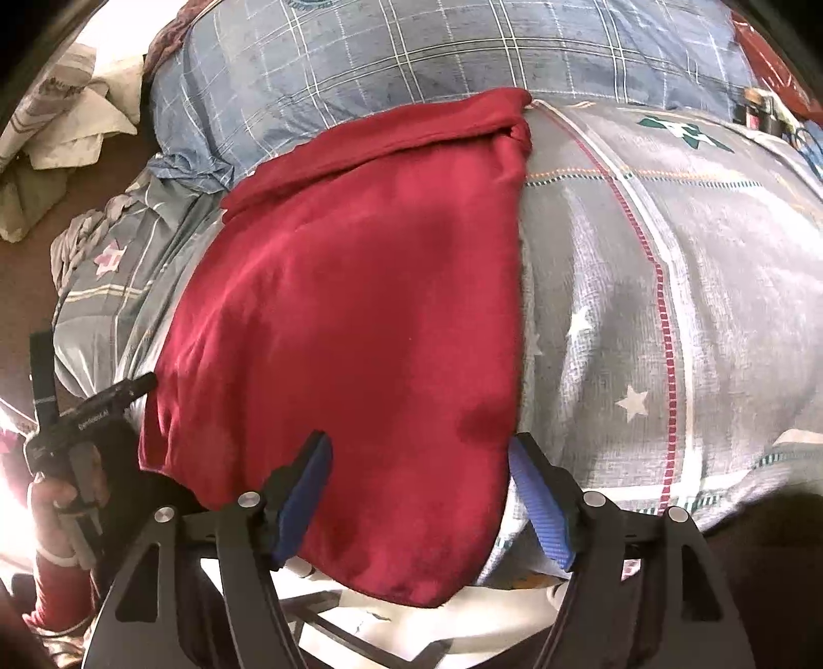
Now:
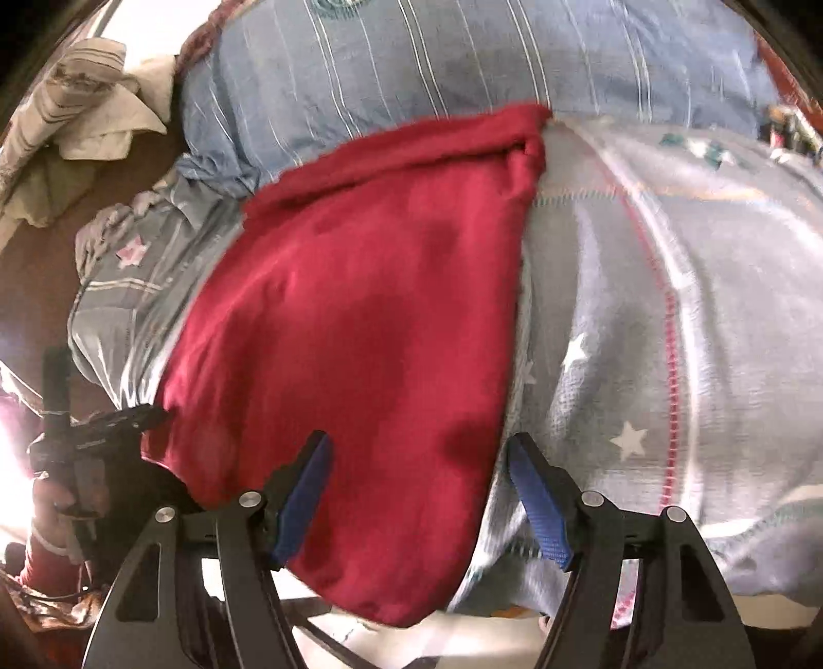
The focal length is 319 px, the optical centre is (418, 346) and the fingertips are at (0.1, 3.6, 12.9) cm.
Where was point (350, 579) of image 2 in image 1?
[377, 565]
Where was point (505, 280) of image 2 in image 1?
[506, 259]
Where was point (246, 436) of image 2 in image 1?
[251, 433]
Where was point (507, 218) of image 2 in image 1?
[500, 200]
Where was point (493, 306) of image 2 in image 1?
[496, 285]
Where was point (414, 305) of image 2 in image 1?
[415, 289]
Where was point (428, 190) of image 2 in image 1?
[415, 175]
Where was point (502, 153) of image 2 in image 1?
[487, 137]
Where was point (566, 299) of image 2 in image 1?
[564, 275]
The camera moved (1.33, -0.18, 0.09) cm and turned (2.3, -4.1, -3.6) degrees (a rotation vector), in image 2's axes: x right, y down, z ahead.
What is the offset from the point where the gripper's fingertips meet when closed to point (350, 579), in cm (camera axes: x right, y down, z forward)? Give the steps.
Match in image 1: (377, 565)
Lens distortion: too large to triangulate
Depth by eye ≈ 11.4 cm
Right of the camera ≈ -3.1 cm
Down from the camera ≈ 10.6 cm
Offset = (right, down, depth) - fingertips = (-3.1, 10.6, 11.4) - (0.1, 3.6, 12.9) = (-3.2, 7.0, -1.5) cm
Would the fingertips close on that exact spot? no
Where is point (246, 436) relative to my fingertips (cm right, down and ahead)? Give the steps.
Match in image 1: (251, 433)
Lens distortion: significant, but it mostly cancels in the depth
With the camera's turn undone = (251, 433) rotated by (-2.3, 4.1, 3.6) degrees = (272, 434)
Shift in x = 272 - 246 = 26 px
Pixels from centre = 272 - 418 = -146 px
Depth = (focal length × move right - pixels from centre × move ahead) / shift = (319 × 1.33 - (-146) × 0.09) / 26 = (424.27 - (-13.14)) / 26 = 437.41 / 26 = 16.8 cm
Right of the camera ≈ -10.5 cm
Down from the camera ≈ 5.5 cm
Offset = (right, down, depth) - fingertips = (-10.5, 5.5, 16.8) - (0.1, 3.6, 12.9) = (-10.6, 1.9, 3.9) cm
Would the fingertips close on that exact spot? no
